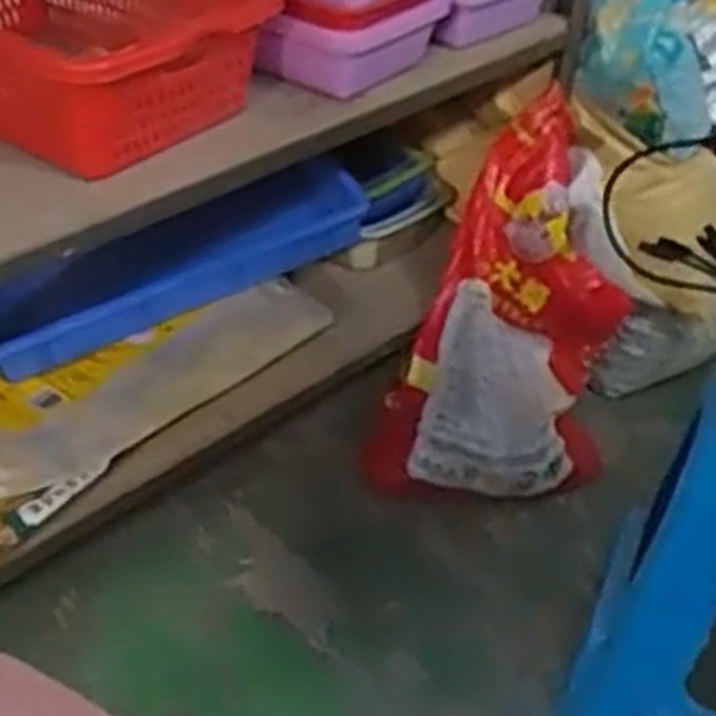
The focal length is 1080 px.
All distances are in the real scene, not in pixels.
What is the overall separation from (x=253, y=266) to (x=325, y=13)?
0.396m

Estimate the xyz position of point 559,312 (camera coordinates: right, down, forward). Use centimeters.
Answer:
(29.9, -6.9, 162.3)

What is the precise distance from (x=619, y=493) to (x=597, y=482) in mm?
34

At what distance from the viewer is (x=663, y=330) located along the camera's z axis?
1716mm

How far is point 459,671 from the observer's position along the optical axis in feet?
4.368

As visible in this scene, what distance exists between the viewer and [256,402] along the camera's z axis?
4.585 ft

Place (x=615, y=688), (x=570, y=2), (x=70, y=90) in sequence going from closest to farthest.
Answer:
(x=70, y=90) → (x=615, y=688) → (x=570, y=2)

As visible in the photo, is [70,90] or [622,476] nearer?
[70,90]

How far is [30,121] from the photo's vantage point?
1.056 meters

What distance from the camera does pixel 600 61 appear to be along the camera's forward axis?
149.0 centimetres

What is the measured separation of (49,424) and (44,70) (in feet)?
1.555

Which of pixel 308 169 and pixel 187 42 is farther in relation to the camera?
pixel 308 169

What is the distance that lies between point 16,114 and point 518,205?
0.779m

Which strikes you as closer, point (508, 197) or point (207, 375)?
point (207, 375)

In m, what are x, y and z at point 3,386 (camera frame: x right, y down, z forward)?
(-0.447, 0.036, 1.354)

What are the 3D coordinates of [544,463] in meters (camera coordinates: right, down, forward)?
(0.259, 0.147, 1.534)

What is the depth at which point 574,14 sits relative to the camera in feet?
5.037

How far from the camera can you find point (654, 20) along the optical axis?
1492mm

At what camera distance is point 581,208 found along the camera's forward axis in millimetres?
1609

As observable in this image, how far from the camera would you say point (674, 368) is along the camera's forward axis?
5.657ft

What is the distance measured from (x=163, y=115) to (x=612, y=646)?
0.712 m

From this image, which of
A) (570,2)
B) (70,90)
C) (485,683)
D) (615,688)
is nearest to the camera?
(70,90)

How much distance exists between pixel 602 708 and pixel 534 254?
0.669 metres
